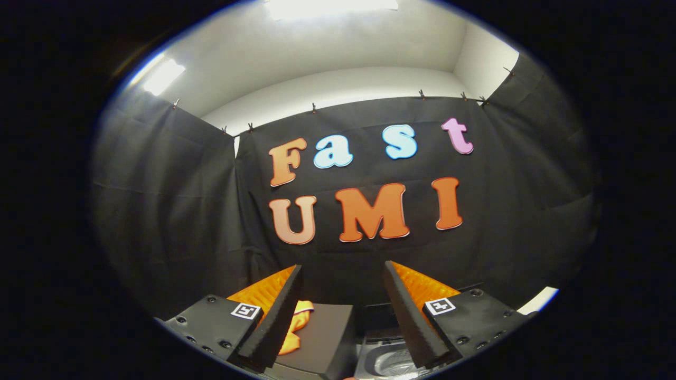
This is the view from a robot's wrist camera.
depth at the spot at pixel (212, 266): 66.5 cm
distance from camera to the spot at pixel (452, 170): 83.0 cm
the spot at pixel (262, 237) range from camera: 100.3 cm
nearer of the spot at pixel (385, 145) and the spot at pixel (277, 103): The spot at pixel (385, 145)
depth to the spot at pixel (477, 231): 73.6 cm
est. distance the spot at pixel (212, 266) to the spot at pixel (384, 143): 133.1 cm
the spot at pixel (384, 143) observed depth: 94.9 cm
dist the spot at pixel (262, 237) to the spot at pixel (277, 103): 129.4 cm
